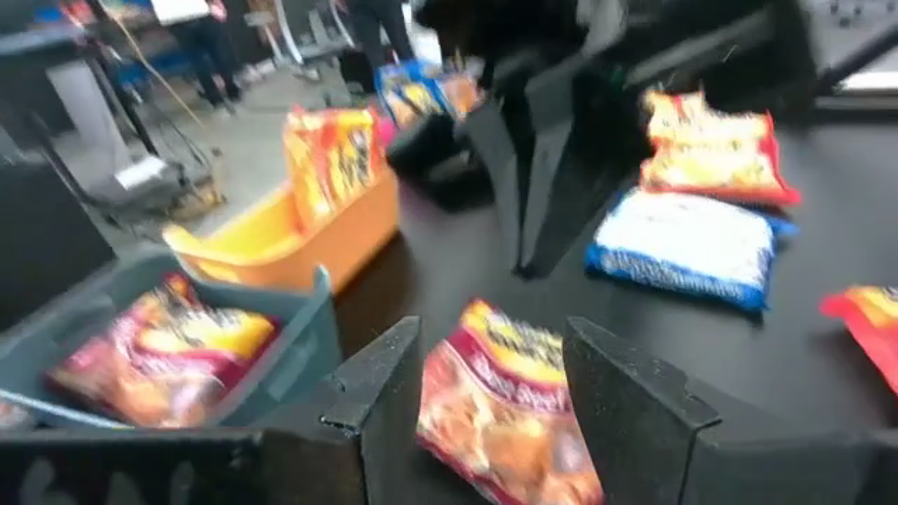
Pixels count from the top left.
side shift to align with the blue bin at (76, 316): left: 291 millimetres
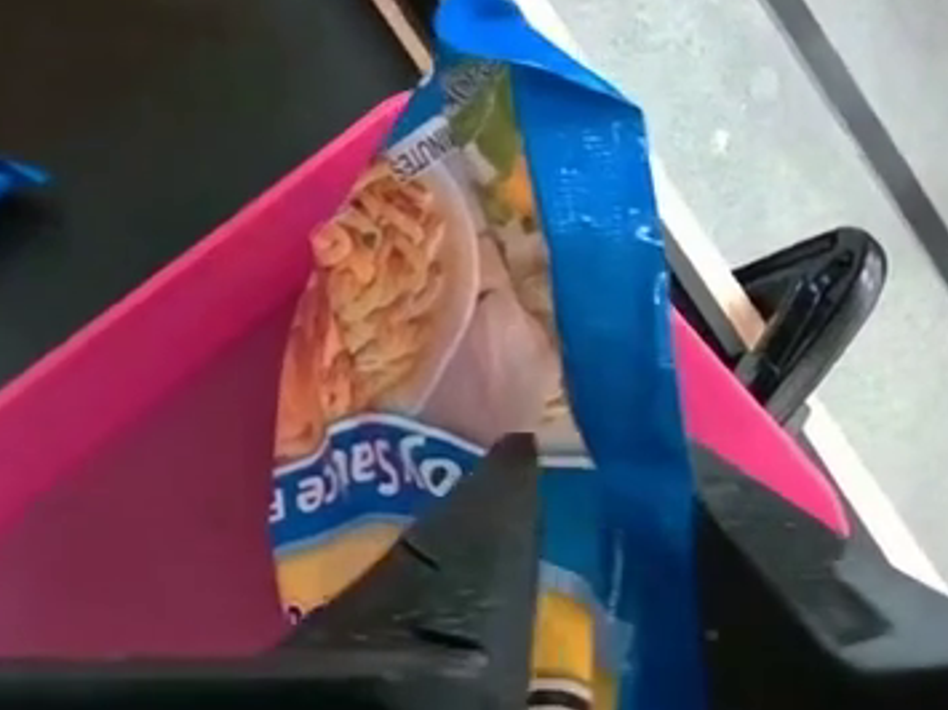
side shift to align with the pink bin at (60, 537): left: 105 millimetres
